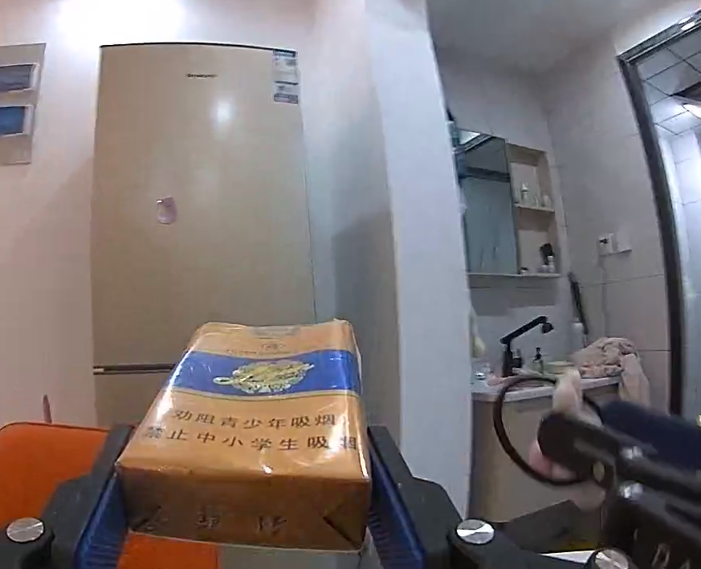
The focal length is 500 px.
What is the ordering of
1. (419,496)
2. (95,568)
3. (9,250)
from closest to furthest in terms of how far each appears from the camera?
(95,568)
(419,496)
(9,250)

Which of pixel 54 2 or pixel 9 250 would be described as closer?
pixel 9 250

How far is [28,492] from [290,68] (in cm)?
115.1

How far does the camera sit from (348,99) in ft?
5.253

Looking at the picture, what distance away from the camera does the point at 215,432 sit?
99 millimetres

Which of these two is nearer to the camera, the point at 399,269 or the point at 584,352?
the point at 399,269

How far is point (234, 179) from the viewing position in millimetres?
1123

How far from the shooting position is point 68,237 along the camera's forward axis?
139.8 centimetres

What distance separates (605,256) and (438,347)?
116.9 cm

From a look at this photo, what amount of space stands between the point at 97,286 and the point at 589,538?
7.390 feet

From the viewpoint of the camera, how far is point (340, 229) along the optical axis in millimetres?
1685

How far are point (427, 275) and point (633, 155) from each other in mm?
1261

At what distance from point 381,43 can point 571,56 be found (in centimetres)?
127.3

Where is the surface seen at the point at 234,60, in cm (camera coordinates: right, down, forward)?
(-27.5, -58.6, 116.4)

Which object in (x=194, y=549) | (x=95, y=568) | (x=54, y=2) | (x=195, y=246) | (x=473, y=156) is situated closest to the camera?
(x=95, y=568)

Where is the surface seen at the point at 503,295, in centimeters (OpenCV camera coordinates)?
(64.7, 4.1, 201.5)

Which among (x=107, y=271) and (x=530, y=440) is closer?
(x=107, y=271)

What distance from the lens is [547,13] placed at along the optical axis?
1844mm

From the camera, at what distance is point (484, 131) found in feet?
6.932

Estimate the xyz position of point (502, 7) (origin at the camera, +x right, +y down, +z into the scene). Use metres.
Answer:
(0.718, -1.184, 1.839)

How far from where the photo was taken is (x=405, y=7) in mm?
1495

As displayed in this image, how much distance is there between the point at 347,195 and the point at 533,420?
950mm

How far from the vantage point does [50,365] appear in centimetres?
132.6
